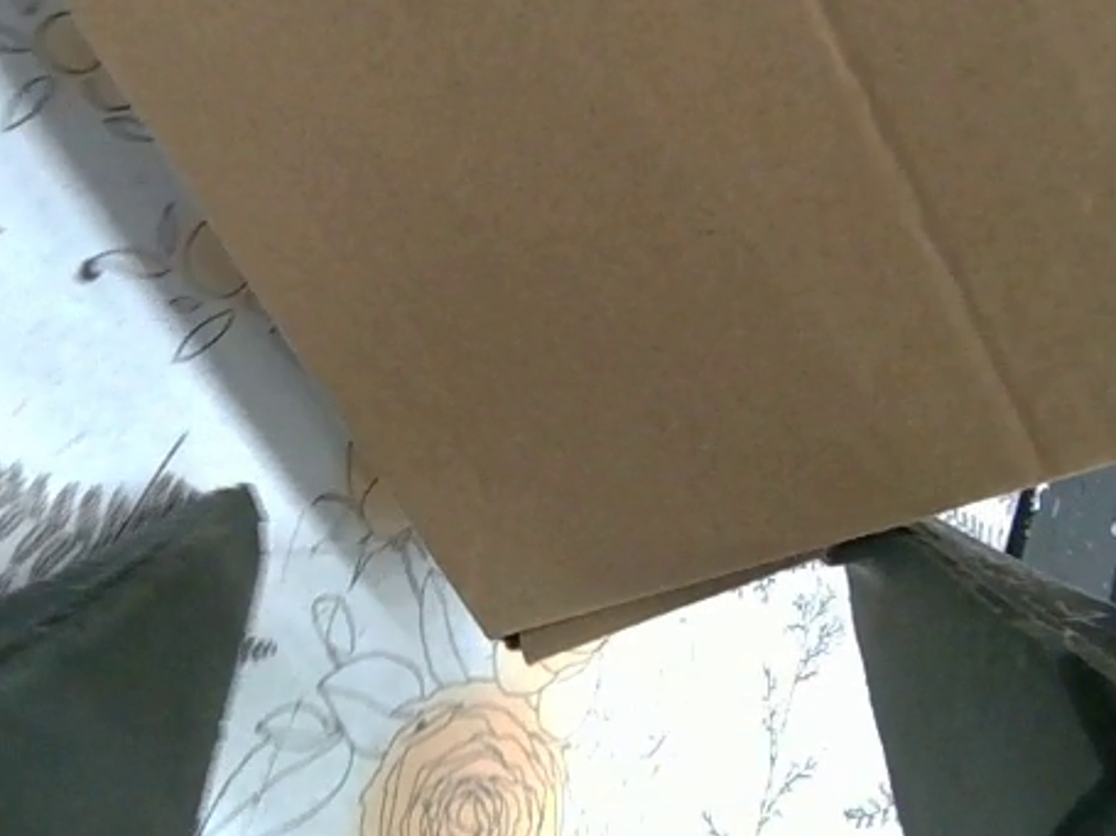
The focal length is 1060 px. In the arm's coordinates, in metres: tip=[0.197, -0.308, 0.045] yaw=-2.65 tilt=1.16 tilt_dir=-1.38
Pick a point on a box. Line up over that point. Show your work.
Box: at (825, 158)
Going straight down, the gripper lands at: (551, 521)
Error right in the picture ~ -0.005 m (measured parallel to the ground, though from here the point appears right of the landing spot)
Error up in the picture ~ 0.033 m
Picture right, in the arm's axes = (cos(yaw), sin(yaw)) = (cos(-2.65), sin(-2.65)) = (-0.882, -0.472)
Picture up, in the arm's axes = (-sin(yaw), cos(yaw)) = (0.472, -0.882)
Move = error right * picture right + error up * picture up = -0.005 * (-0.882, -0.472) + 0.033 * (0.472, -0.882) = (0.020, -0.027) m
Goal = tip + move = (0.197, -0.308) + (0.020, -0.027) = (0.217, -0.335) m
Distance to move = sqrt(0.020**2 + (-0.027)**2) = 0.034 m
Lined up before moving (within 0.02 m)? 0.034 >= 0.02, so no
